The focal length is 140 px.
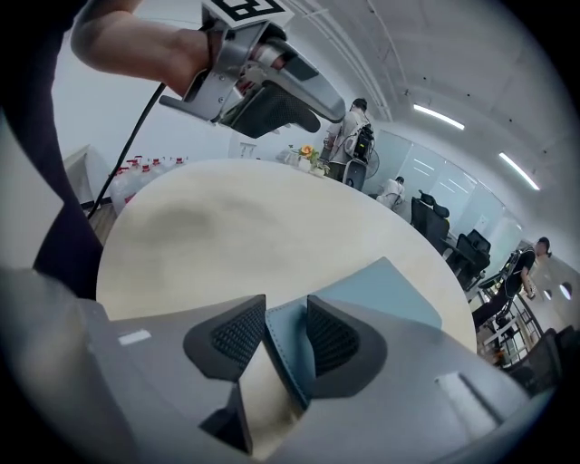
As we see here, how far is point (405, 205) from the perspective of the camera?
10.891ft

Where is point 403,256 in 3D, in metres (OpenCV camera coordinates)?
(0.273, 0.063, 0.268)

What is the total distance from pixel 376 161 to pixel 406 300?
11.513 feet

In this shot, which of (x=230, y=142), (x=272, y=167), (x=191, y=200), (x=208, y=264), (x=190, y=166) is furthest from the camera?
(x=230, y=142)

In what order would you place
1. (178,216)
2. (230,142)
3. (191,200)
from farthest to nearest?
(230,142), (191,200), (178,216)

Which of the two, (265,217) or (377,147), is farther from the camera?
(377,147)

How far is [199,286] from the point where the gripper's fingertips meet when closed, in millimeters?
76

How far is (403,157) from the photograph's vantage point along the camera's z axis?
302.7 centimetres

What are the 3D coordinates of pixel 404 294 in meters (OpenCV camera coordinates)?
(0.155, 0.087, 0.141)

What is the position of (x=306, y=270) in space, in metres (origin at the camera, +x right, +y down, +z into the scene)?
(0.021, 0.050, 0.162)

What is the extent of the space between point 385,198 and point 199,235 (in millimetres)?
3314

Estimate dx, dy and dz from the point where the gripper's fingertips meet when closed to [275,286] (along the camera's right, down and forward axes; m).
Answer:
(-0.008, 0.005, 0.026)

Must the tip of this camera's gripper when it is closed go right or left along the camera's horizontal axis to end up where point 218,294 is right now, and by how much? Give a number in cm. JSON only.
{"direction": "left", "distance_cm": 5.7}

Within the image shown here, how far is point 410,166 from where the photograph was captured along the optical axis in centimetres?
294.9

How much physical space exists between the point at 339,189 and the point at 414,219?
1895 millimetres

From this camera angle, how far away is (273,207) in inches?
10.76

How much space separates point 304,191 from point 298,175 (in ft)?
0.722

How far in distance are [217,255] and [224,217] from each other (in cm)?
8.0

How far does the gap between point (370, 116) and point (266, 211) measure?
4740mm

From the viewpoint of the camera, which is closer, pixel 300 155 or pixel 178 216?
pixel 178 216

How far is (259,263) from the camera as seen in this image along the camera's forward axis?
0.500 feet

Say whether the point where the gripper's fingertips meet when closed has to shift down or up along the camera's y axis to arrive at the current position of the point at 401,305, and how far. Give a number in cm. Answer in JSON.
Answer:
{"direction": "down", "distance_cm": 4.1}

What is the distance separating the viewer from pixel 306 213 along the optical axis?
0.293 m

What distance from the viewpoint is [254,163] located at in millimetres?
570

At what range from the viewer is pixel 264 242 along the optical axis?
182 mm

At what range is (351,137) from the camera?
1.225 m

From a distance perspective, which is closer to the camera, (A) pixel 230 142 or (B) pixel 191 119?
(B) pixel 191 119
